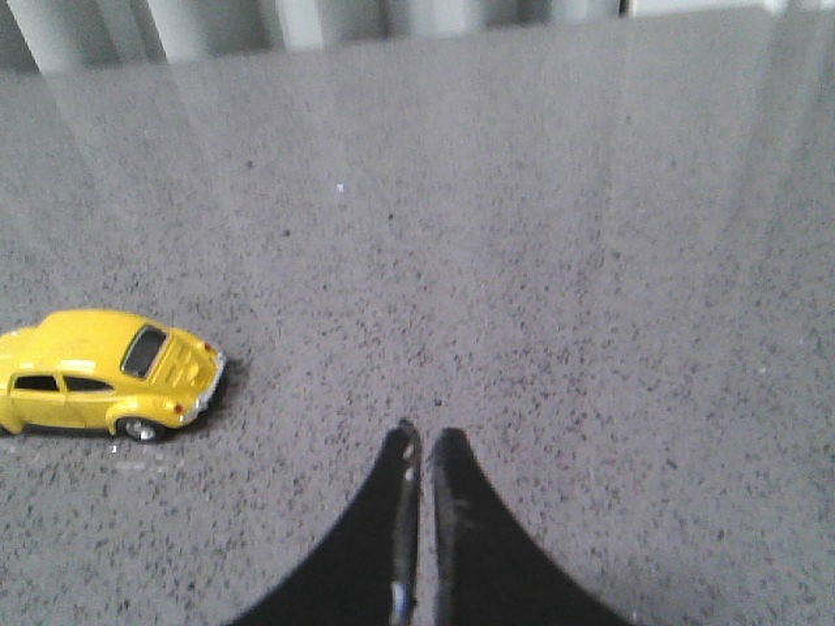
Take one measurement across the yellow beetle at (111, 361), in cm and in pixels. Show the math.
Real size ≈ 4.9 cm
Edges: (107, 430), (115, 310)
Size in the image = √((115 - 107)² + (430 - 310)²) = 120 px
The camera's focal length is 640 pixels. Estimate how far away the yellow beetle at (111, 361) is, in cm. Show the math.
Distance from the camera = focal length · real size / size in the image = 640 · 4.9 / 120 = 26.1 cm
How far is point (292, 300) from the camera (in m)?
0.318
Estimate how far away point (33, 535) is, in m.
0.234
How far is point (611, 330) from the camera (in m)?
0.282
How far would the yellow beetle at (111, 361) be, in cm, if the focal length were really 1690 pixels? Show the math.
Distance from the camera = focal length · real size / size in the image = 1690 · 4.9 / 120 = 69.0 cm
